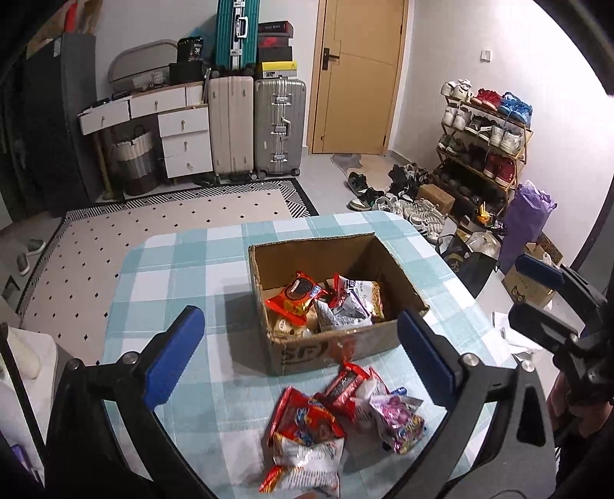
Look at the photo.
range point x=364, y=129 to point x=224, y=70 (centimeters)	152
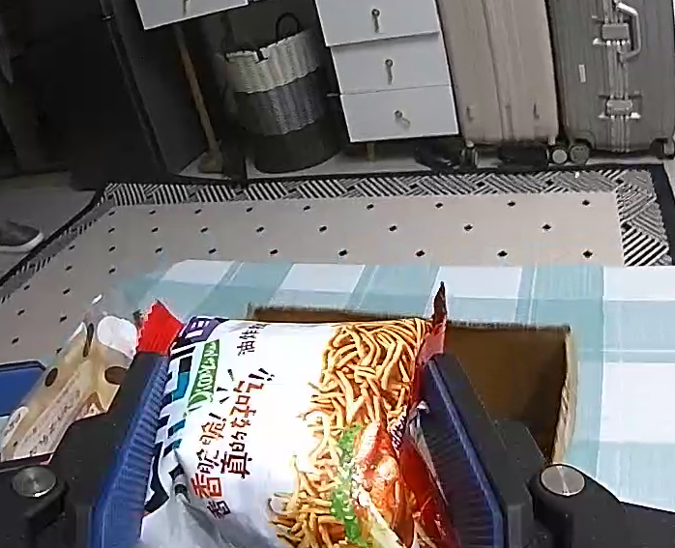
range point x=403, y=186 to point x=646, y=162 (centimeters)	72
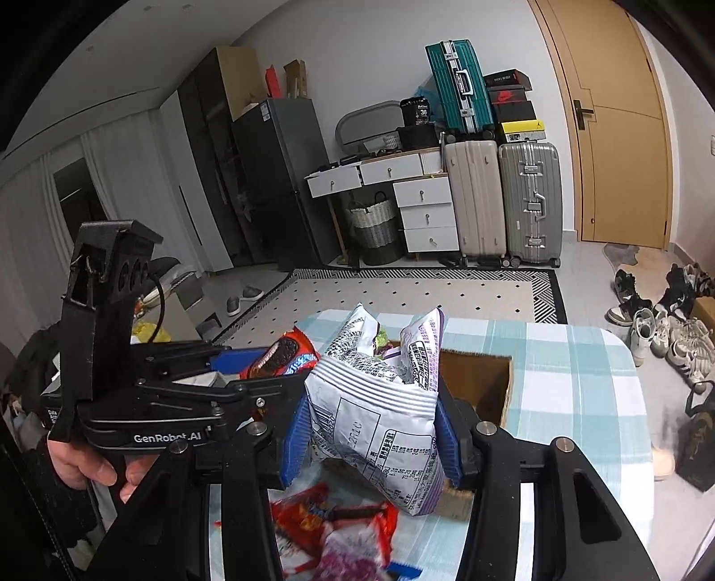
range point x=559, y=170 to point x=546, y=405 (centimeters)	139
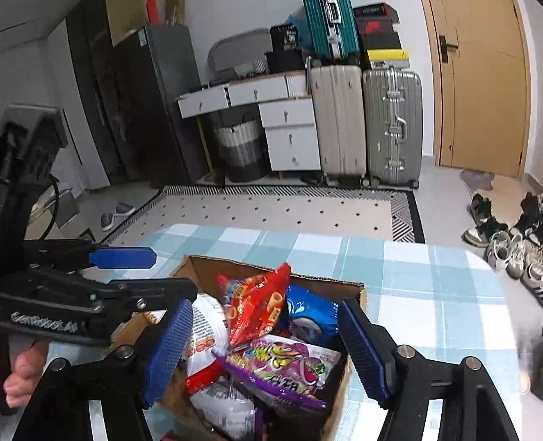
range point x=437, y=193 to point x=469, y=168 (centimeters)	67
